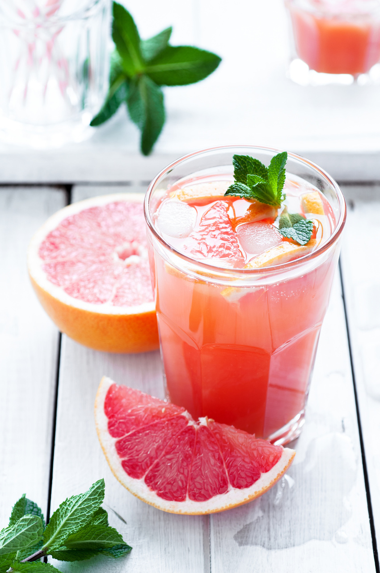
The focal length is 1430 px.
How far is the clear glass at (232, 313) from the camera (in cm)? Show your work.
Edge pixels: (255, 147), (257, 437)
Real size ≈ 13.4 cm
Size in the image = √((257 - 255)² + (437 - 147)²) = 290 px
Depth = focal length · real size / size in the image = 1430 · 13.4 / 290 = 66.1 cm
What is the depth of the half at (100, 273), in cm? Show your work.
Edge pixels: (109, 194), (109, 352)
Real size ≈ 8.1 cm
Size in the image = 352 - 194 = 158 px
Depth = focal length · real size / size in the image = 1430 · 8.1 / 158 = 73.3 cm
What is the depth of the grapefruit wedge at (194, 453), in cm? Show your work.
Edge pixels: (94, 403), (281, 476)
Real size ≈ 9.3 cm
Size in the image = √((281 - 94)² + (476 - 403)²) = 201 px
Depth = focal length · real size / size in the image = 1430 · 9.3 / 201 = 66.2 cm
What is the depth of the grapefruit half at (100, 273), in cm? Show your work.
Edge pixels: (104, 195), (105, 351)
Real size ≈ 8.0 cm
Size in the image = √((105 - 104)² + (351 - 195)²) = 156 px
Depth = focal length · real size / size in the image = 1430 · 8.0 / 156 = 73.3 cm
